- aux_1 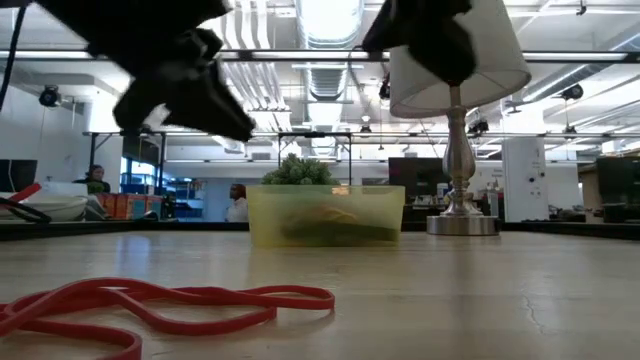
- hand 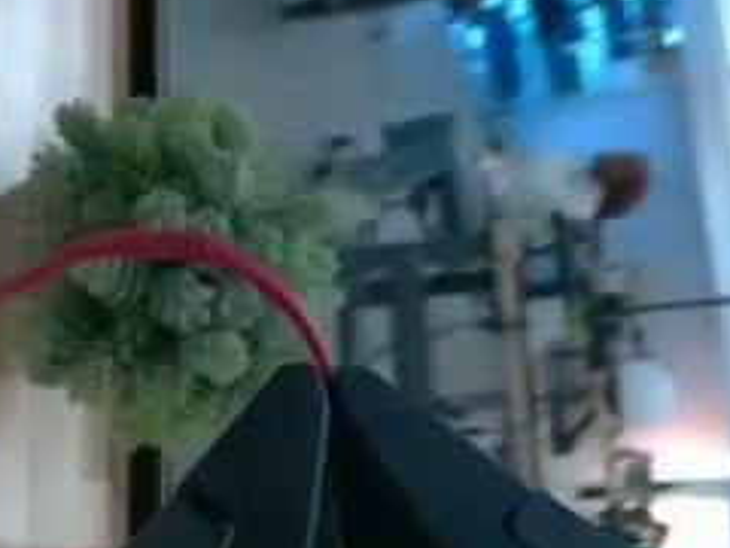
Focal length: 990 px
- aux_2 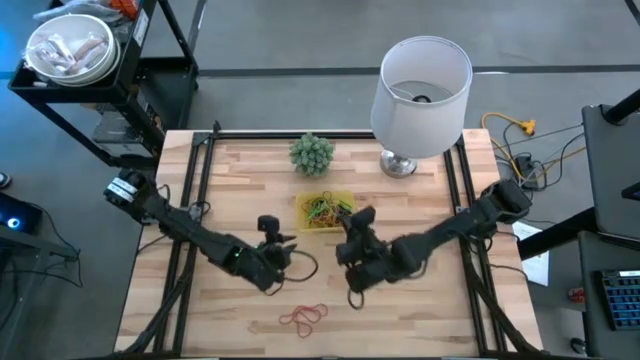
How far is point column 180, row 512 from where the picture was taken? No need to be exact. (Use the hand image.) About 7 cm.
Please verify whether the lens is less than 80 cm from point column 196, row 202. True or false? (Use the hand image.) True.
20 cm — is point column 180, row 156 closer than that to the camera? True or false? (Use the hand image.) False.
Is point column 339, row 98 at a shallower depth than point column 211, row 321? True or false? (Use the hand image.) False.
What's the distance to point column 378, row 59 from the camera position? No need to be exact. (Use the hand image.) The camera is 399 cm from point column 378, row 59.
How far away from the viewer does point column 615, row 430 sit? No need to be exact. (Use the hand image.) It's roughly 344 cm from the lens.
